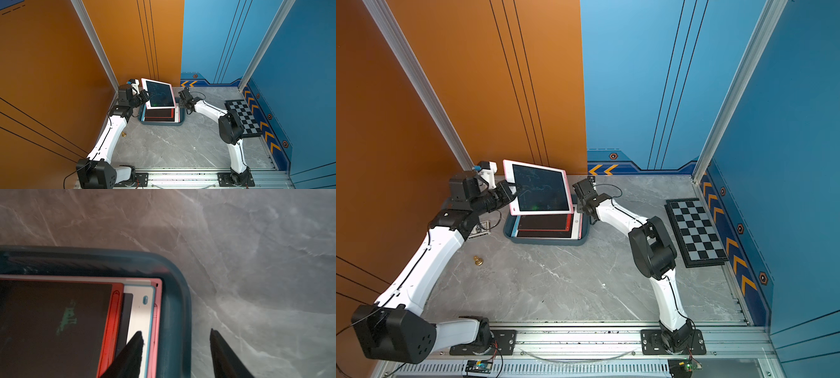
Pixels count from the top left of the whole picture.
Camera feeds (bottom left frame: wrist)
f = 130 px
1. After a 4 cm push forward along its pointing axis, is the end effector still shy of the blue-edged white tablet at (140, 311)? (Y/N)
Y
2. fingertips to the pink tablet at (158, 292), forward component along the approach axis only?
7.8 cm
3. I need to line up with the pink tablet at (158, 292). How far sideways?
2.7 cm left
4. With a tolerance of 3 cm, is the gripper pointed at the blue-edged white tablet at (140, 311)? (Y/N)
N
